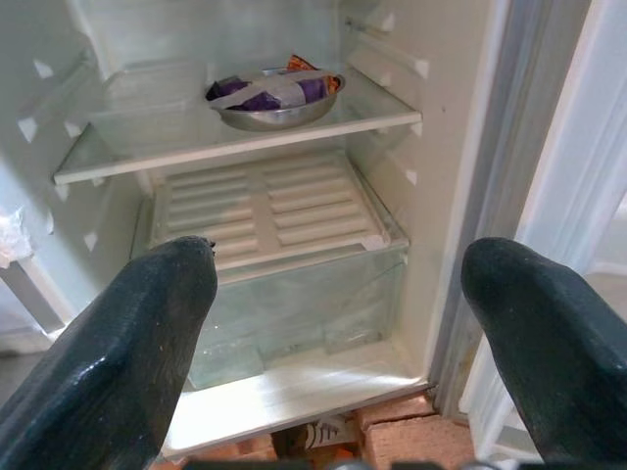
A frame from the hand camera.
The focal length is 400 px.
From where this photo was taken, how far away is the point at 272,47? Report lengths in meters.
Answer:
0.601 m
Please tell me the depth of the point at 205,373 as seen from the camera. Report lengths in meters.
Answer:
0.624 m
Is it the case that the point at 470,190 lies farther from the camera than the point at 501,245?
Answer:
yes
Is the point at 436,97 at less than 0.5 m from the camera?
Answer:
yes
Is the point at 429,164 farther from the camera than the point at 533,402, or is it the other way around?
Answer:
the point at 429,164
